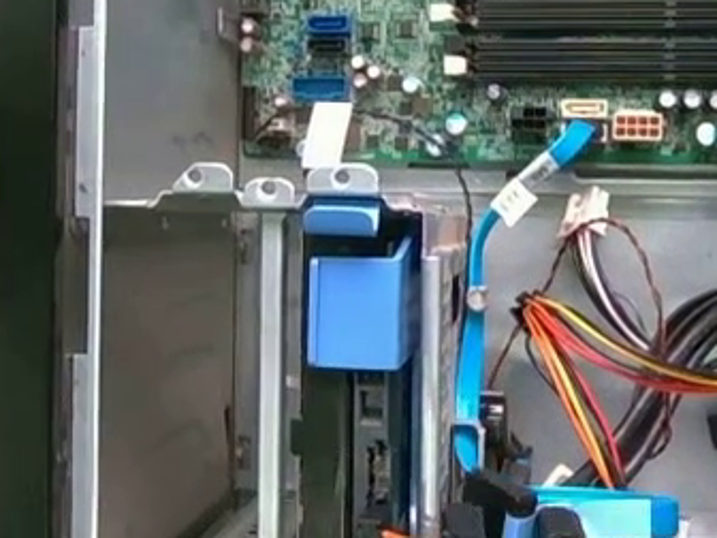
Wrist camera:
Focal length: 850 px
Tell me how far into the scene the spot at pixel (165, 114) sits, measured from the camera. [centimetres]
About 28.8 cm from the camera.

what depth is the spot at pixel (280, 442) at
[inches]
The depth is 8.3 in.

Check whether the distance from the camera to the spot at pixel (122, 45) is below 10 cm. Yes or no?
no

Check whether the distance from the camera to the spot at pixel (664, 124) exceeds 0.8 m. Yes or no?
no

